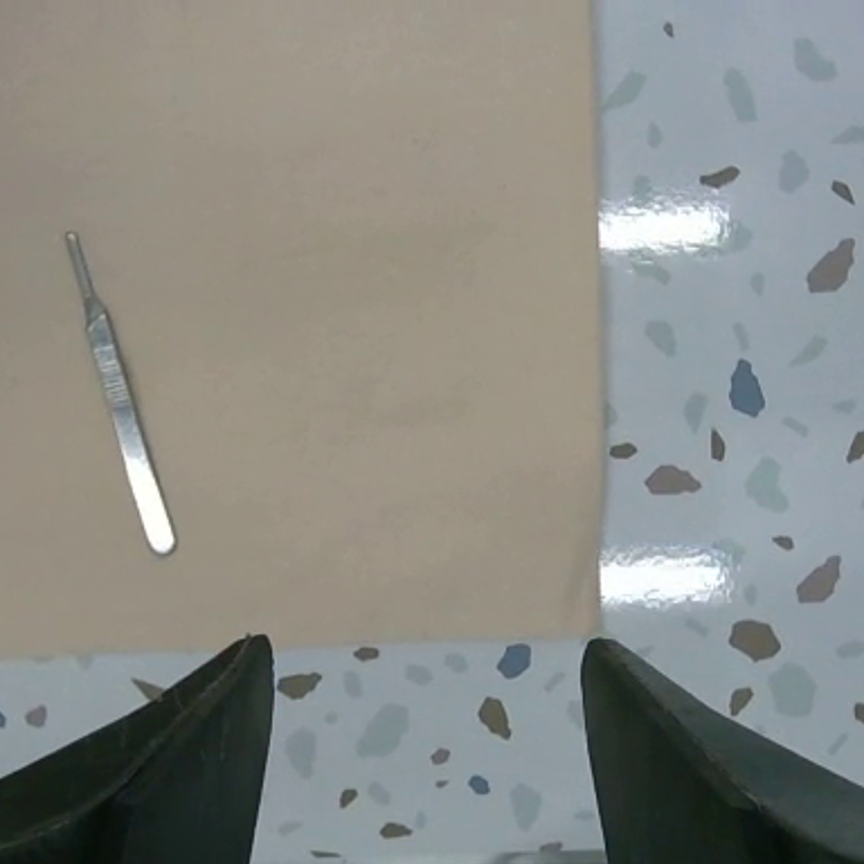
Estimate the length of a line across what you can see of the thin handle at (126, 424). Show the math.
Real size ≈ 12.6 cm
Opposite edges: (69, 233), (165, 554)
Size in the image = √((165 − 69)² + (554 − 233)²) = 335 px
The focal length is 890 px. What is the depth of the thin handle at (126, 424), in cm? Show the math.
Distance = focal length × real size ÷ size in the image = 890 × 12.6 ÷ 335 = 33.5 cm
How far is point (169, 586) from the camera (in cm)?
35.8
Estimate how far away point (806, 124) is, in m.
0.316
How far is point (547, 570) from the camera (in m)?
0.351
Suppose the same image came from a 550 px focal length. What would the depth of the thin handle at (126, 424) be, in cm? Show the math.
Distance = focal length × real size ÷ size in the image = 550 × 12.6 ÷ 335 = 20.7 cm
